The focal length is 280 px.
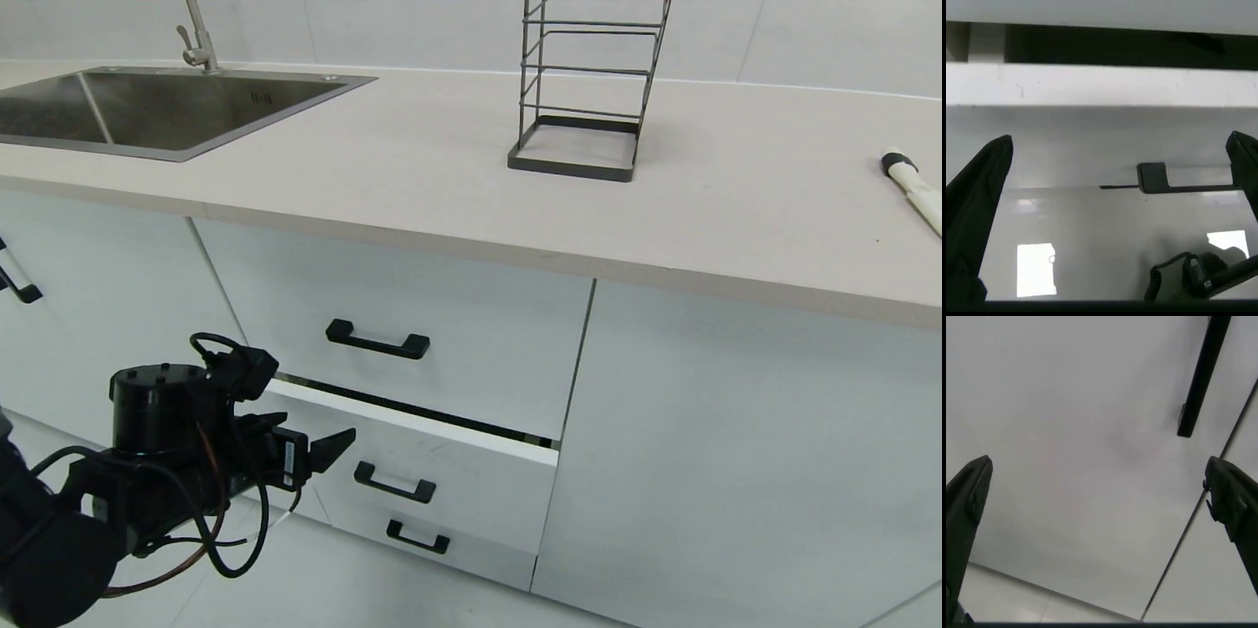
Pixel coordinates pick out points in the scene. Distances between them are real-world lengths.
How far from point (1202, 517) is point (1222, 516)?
184mm

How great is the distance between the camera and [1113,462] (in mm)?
264

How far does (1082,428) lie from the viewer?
245mm

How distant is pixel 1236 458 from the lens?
246 millimetres

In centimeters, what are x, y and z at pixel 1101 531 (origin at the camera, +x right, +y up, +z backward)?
(-0.2, -7.5, -35.6)

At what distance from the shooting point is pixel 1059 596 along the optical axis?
671 mm

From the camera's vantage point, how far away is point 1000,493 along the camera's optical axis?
36.9 cm

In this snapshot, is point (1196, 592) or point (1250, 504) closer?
point (1250, 504)

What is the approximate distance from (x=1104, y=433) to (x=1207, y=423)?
80mm

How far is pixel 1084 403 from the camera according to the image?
0.225 m

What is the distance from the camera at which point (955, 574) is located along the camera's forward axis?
83 millimetres

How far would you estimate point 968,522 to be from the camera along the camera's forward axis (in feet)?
0.304

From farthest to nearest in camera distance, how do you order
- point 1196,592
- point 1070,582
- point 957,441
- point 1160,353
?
point 1070,582 → point 1196,592 → point 957,441 → point 1160,353

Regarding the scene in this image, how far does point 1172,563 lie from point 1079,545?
128 mm

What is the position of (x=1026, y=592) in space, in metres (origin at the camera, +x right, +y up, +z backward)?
(-0.186, -0.294, -0.672)

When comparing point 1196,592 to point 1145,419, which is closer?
point 1145,419

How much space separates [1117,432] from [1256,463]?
118mm

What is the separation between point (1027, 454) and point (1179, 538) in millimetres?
190

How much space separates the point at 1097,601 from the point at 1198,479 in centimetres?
39.2

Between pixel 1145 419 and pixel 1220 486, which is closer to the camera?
pixel 1220 486

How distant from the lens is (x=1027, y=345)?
20.3 centimetres

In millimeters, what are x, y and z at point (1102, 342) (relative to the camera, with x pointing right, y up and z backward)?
(0, 86, -187)

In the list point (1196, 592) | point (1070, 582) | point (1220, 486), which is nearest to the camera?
point (1220, 486)
